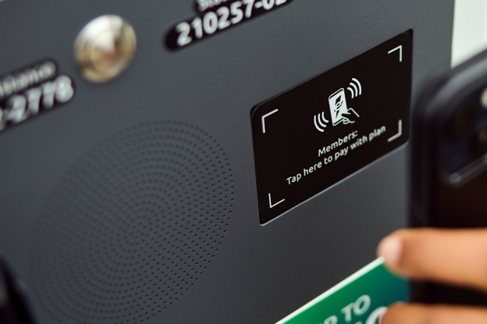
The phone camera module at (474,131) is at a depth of 432 mm.
